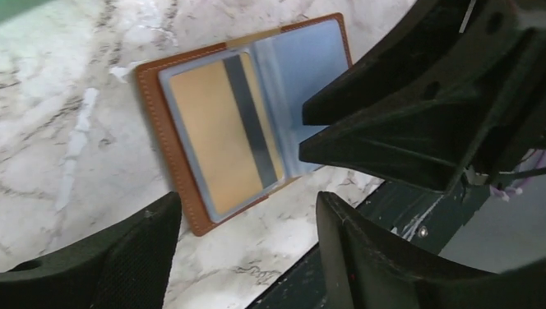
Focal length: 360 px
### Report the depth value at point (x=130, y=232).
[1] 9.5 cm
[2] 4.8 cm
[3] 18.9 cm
1

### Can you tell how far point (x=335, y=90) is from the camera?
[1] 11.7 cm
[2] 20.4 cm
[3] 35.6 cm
2

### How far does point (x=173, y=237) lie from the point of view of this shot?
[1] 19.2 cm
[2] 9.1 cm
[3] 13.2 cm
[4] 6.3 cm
3

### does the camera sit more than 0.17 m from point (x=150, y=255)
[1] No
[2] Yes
1

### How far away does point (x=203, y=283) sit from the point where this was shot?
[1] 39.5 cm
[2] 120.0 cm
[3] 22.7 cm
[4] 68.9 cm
3

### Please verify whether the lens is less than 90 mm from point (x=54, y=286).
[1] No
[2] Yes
2

